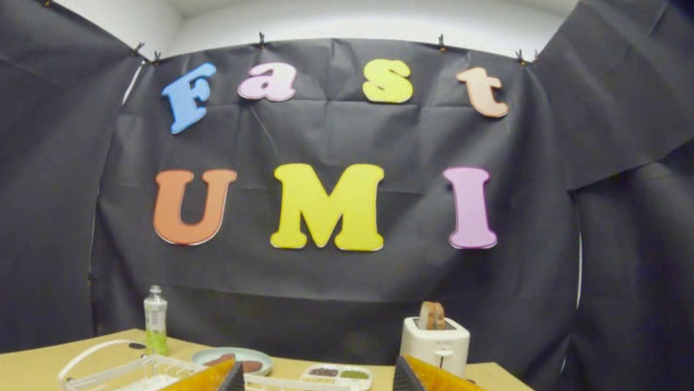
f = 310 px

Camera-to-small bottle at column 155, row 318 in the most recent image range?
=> 0.576 metres, roughly.
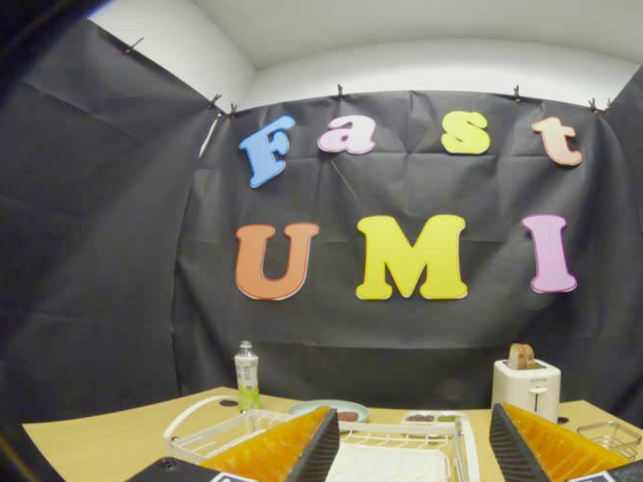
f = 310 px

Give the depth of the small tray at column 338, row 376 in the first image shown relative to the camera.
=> The depth is 0.597 metres.
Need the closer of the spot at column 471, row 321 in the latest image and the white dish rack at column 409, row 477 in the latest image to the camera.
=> The nearer one is the white dish rack at column 409, row 477 in the latest image.
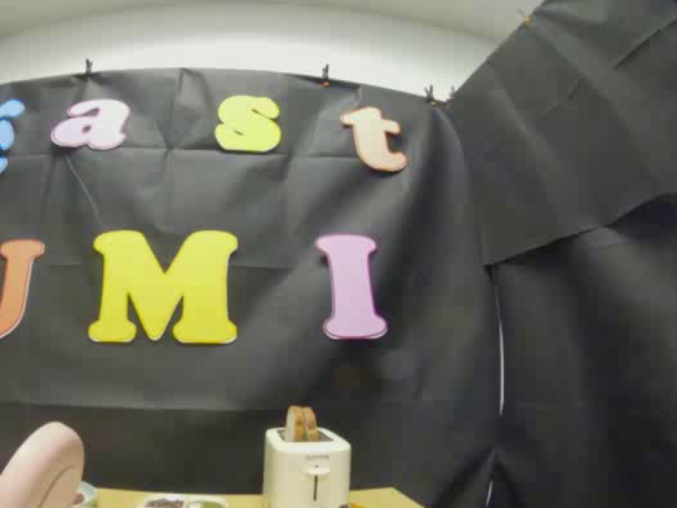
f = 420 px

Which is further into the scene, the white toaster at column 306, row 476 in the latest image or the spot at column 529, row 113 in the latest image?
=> It would be the spot at column 529, row 113 in the latest image.
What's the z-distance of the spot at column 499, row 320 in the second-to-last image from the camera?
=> Depth: 0.796 metres.
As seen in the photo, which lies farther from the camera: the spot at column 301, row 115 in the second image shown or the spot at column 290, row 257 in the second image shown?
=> The spot at column 301, row 115 in the second image shown is further.
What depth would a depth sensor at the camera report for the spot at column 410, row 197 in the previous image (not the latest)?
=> About 1.037 metres from the camera.
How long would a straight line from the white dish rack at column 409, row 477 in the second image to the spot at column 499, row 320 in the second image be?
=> Straight line: 0.659 metres.
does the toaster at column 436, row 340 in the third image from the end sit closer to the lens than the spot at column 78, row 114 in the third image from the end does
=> Yes.
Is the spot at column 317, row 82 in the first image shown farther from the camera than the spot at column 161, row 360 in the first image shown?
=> Yes.
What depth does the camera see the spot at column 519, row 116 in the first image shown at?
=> Somewhere near 1.058 metres.
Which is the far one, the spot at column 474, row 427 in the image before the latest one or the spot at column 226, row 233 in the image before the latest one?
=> The spot at column 226, row 233 in the image before the latest one sits farther back.
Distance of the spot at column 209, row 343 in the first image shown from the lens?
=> Close to 0.800 metres.
